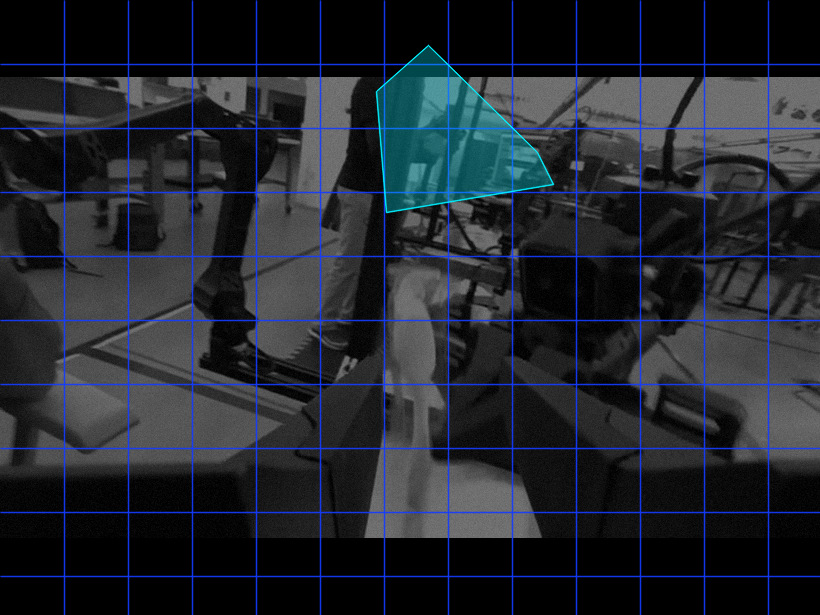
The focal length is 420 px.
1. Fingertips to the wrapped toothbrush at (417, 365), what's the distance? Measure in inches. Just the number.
1.6
